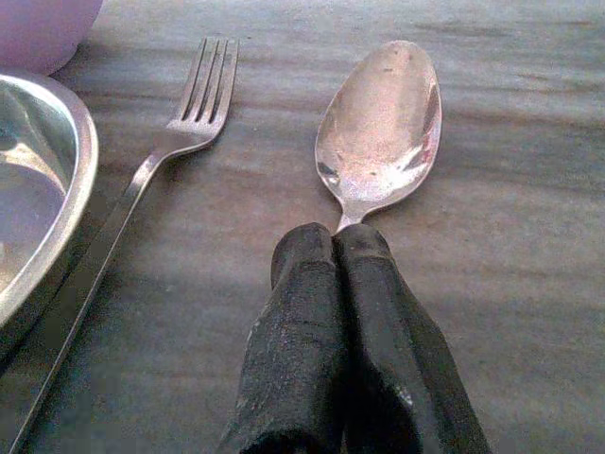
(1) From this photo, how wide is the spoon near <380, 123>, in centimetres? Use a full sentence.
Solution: Measured across, the spoon near <380, 123> comes to 5 centimetres.
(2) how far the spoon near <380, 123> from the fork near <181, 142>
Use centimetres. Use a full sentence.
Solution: The segment joining the spoon near <380, 123> and the fork near <181, 142> has a length of 7 centimetres.
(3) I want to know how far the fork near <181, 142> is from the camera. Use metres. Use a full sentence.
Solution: The depth of the fork near <181, 142> is 0.13 metres.
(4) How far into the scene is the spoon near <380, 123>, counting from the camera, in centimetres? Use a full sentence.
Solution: The distance from the camera to the spoon near <380, 123> is 13 centimetres.
